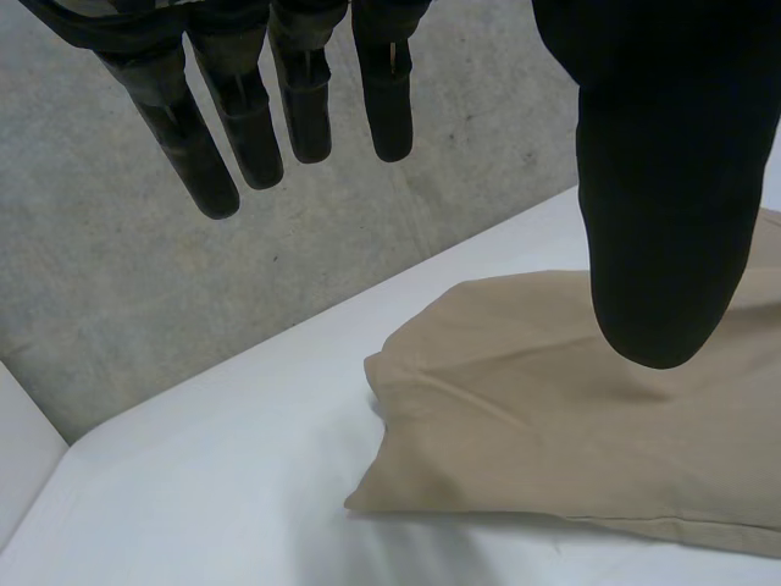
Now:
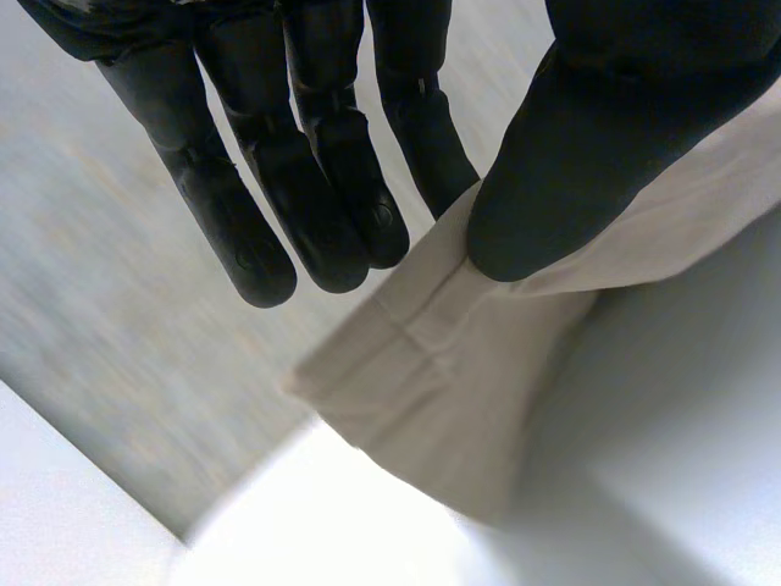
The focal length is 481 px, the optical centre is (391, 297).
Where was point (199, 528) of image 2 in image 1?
[90, 434]
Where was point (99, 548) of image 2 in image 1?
out of view
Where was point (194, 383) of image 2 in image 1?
[121, 286]
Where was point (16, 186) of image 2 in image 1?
out of view
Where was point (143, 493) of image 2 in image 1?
[36, 386]
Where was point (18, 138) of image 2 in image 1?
out of view
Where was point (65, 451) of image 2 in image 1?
out of view
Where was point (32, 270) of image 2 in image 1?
out of view
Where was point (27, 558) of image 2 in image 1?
out of view
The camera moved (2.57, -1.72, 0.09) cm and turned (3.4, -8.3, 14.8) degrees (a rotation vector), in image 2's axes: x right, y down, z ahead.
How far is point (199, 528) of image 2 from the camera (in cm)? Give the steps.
In image 1: (90, 434)
Lens distortion: small
With the camera's turn undone = (90, 434) rotated by (-3.4, 8.3, -14.8) degrees = (218, 515)
Disparity in x = 218 − 199 = 19 px
Pixels from centre = 218 − 391 = -173 px
Depth = (focal length × move right − pixels from centre × move ahead) ÷ disparity = (481 × 2.57 − (-173) × 0.09) ÷ 19 = (1236.17 − (-15.57)) ÷ 19 = 1251.74 ÷ 19 = 65.9 cm
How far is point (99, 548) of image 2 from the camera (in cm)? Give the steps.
In image 1: out of view, so can't triangulate
Depth ≈ 53.9 cm
